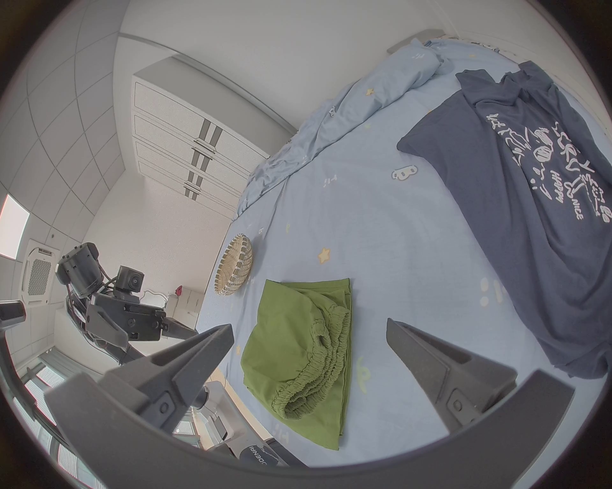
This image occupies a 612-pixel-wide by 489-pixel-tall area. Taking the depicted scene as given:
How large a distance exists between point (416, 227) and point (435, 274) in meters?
0.08

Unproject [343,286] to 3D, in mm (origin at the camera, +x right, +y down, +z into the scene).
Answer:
(67, 72, 277)

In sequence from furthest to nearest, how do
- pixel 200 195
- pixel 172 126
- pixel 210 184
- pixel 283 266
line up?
1. pixel 200 195
2. pixel 210 184
3. pixel 172 126
4. pixel 283 266

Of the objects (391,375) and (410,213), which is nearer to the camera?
(391,375)

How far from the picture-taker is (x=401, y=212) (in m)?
0.26

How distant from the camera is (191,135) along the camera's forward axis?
3.785 feet

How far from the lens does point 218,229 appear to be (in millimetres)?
2626

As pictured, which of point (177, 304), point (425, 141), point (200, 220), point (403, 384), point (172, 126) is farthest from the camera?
point (177, 304)

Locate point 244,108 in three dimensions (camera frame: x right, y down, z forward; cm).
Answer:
(-56.6, -128.5, 122.4)

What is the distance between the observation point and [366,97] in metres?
0.42

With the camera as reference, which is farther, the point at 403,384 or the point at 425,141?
the point at 425,141

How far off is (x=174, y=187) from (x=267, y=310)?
8.553 ft

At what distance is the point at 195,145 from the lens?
4.118 ft

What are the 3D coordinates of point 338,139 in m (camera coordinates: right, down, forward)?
(0.123, -0.396, 0.548)

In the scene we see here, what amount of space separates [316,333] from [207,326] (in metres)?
0.88

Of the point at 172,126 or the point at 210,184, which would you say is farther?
the point at 210,184

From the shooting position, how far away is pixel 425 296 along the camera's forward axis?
7.01 inches

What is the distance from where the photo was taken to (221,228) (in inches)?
103.93

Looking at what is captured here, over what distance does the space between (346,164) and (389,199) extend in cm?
21.8

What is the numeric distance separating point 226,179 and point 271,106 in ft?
3.01

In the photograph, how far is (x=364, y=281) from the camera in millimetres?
259

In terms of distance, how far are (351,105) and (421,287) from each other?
63.2cm

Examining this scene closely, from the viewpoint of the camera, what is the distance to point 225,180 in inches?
66.74
